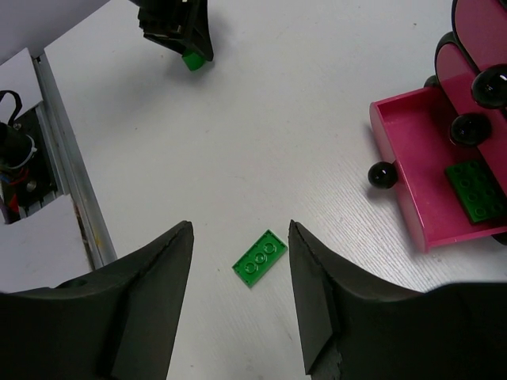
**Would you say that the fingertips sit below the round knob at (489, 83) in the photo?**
Yes.

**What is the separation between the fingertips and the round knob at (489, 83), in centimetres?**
Approx. 20.4 centimetres.

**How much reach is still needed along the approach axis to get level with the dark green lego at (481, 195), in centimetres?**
Approx. 11.4 centimetres.

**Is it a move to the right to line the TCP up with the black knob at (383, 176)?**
Yes.

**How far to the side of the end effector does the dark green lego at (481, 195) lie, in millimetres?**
235 millimetres to the right.

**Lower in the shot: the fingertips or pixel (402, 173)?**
The fingertips.

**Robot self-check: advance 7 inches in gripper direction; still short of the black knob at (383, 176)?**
No.

